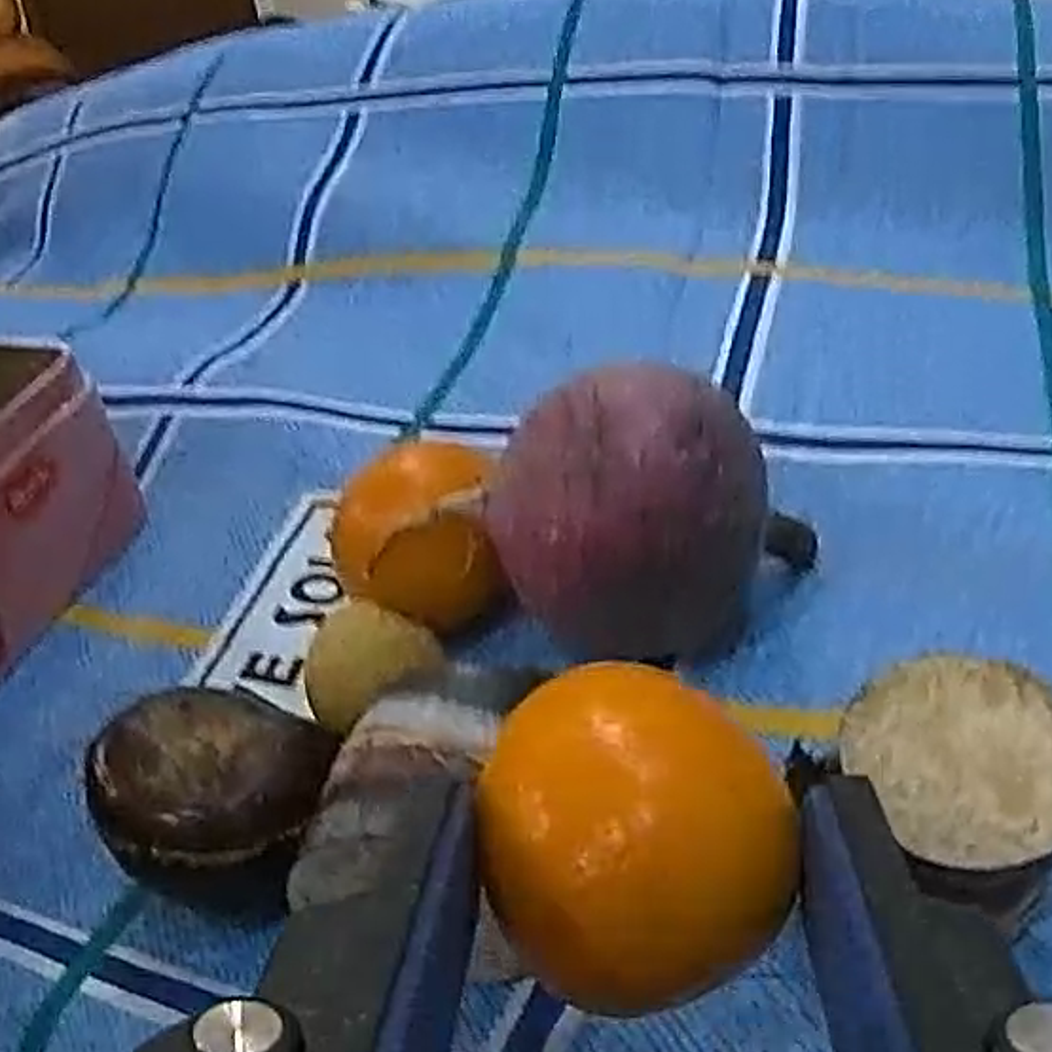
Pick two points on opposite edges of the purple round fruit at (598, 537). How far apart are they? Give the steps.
Actual size ≈ 4.8 cm
Edge pixels: (508, 581), (762, 458)
Size in the image = sqrt((762 - 508)^2 + (581 - 458)^2) = 282 px
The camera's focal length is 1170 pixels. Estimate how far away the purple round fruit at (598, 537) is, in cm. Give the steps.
Depth = focal length * actual size / size in the image = 1170 * 4.8 / 282 = 19.9 cm
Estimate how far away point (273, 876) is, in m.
0.168
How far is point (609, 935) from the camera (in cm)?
10.9
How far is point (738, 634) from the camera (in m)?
0.215
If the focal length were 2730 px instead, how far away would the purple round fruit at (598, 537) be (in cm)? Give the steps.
Depth = focal length * actual size / size in the image = 2730 * 4.8 / 282 = 46.5 cm
